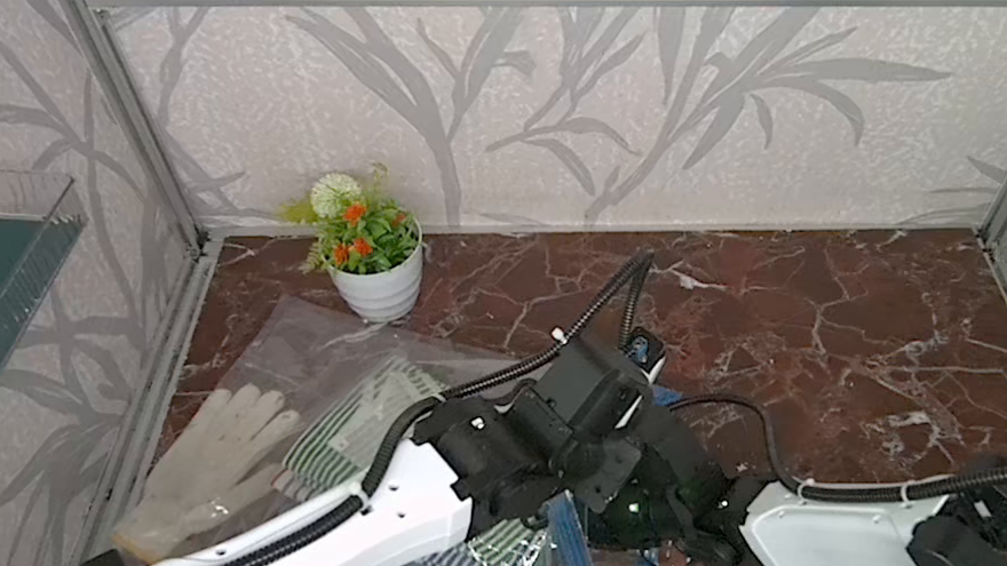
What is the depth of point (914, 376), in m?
1.071
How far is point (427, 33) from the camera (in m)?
1.031
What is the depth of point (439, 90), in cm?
109.4
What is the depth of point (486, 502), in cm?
53.0
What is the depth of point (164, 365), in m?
1.118
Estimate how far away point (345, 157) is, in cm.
117.1
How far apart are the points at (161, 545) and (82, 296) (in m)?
0.319
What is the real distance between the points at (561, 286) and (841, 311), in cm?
38.6
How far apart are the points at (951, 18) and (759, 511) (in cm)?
70.0
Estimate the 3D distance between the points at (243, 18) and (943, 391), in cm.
97.7
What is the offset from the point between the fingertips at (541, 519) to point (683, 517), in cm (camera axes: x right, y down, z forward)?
12.5, -4.4, -16.7
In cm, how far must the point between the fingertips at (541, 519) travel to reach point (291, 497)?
28.2
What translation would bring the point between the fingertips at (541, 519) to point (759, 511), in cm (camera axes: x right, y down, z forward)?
17.6, -6.3, -22.5
